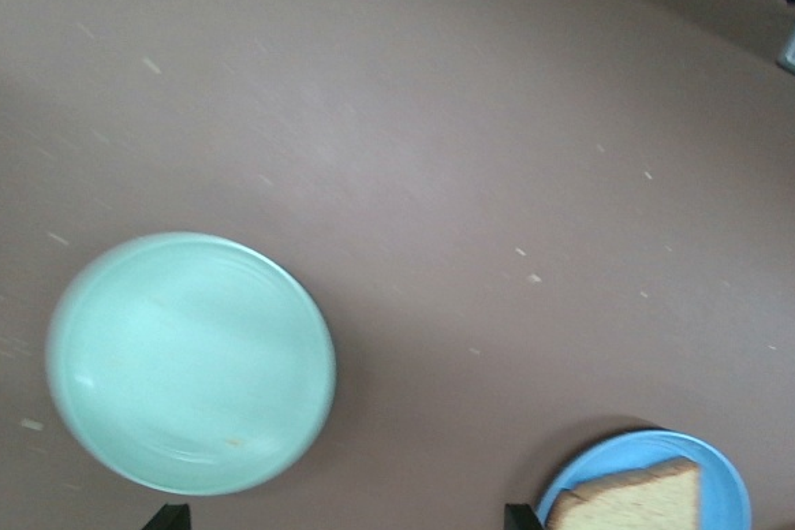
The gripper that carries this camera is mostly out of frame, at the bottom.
EE vertical move in image to aim at the slice	down
end effector to the pale mint-green round plate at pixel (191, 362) axial	24.5 centimetres
the slice offset from the gripper tips along pointing direction	28.1 centimetres
the pale mint-green round plate left-right relation to gripper	left
